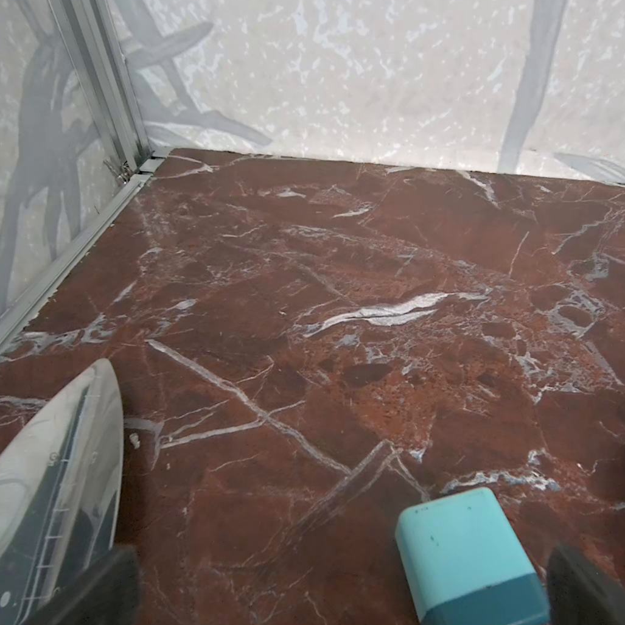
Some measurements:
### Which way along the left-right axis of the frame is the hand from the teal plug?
left

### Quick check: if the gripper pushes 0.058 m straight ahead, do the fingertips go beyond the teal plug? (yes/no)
yes

